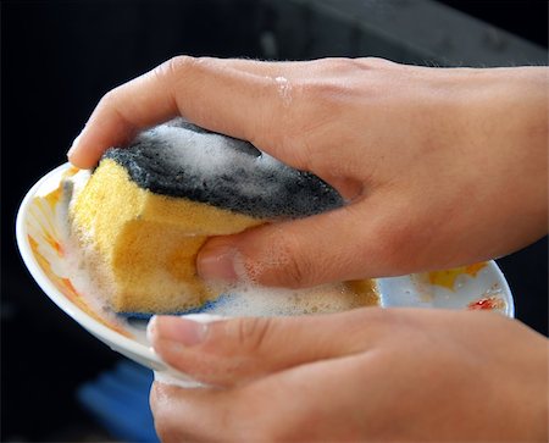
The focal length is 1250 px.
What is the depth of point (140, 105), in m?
0.428
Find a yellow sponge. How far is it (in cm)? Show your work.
Location: (148, 239)
Endpoints: (77, 195), (214, 295)
Span in the image = sqrt((214 - 77)**2 + (295 - 195)**2) = 170 px
Actual span ~ 5.5 cm
Depth = focal length * actual span / span in the image = 1250 * 5.5 / 170 = 40.4 cm
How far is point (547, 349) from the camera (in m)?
0.369
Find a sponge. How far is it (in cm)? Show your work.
Location: (179, 210)
Endpoints: (84, 249), (309, 173)
Span in the image = sqrt((309 - 84)**2 + (249 - 173)**2) = 237 px
Actual span ~ 7.8 cm
Depth = focal length * actual span / span in the image = 1250 * 7.8 / 237 = 41.1 cm
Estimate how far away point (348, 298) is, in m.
0.431
